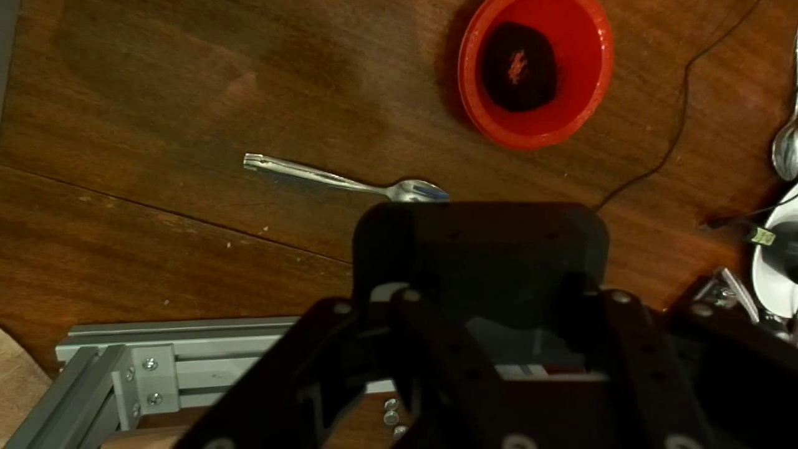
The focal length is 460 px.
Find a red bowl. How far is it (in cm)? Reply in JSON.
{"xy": [583, 62], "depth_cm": 44.4}
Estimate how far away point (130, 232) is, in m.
0.438
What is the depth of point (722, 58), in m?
0.505
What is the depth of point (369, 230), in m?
0.161
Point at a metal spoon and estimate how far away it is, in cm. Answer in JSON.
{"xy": [324, 178], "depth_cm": 45.3}
